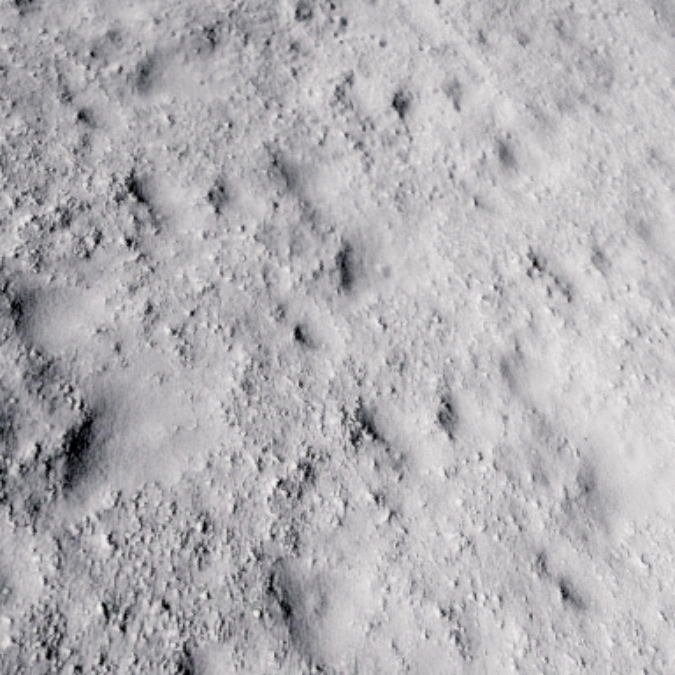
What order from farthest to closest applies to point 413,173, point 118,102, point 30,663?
point 413,173 → point 118,102 → point 30,663

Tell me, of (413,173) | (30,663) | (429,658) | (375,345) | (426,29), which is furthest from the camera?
(426,29)

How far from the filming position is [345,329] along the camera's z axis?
710 cm

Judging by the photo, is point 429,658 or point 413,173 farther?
point 413,173

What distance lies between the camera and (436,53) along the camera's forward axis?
445 inches

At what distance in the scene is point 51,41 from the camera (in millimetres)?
8056

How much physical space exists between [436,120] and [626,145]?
3736 mm

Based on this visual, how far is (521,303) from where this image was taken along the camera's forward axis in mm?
8301

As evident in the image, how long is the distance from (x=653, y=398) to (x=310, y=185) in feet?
18.3

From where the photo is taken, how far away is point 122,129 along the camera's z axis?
7626 millimetres

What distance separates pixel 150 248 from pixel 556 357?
5526mm

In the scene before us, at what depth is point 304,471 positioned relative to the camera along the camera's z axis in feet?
19.3

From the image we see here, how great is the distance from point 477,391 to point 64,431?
15.8ft

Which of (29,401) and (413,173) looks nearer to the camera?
(29,401)

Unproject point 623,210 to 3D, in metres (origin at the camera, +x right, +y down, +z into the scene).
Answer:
(4.73, -2.06, 9.98)

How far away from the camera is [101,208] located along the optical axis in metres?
6.81

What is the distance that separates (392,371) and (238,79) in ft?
17.5

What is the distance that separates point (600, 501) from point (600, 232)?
4651 mm

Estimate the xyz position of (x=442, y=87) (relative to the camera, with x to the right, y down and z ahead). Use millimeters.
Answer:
(1827, -4425, 10717)

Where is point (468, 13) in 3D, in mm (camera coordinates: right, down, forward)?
(2640, -6604, 12510)

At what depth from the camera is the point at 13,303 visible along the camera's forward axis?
5757 millimetres

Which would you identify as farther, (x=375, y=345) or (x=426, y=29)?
(x=426, y=29)

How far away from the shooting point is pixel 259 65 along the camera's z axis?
30.9ft
